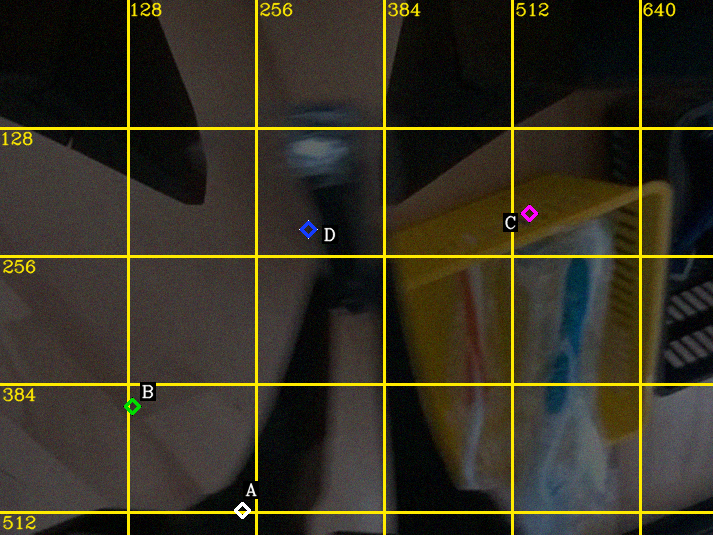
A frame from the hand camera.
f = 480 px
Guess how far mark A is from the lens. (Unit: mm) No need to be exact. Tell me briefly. Mark A sits about 109mm away.
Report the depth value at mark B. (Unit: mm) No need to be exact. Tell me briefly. Its depth is about 241mm.
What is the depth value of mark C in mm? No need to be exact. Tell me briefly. Looks like 195mm.
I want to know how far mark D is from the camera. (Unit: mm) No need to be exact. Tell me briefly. Mark D sits about 216mm away.
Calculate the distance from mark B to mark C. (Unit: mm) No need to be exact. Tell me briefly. Just about 211mm.
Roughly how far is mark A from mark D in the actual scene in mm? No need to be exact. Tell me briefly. Looks like 129mm.
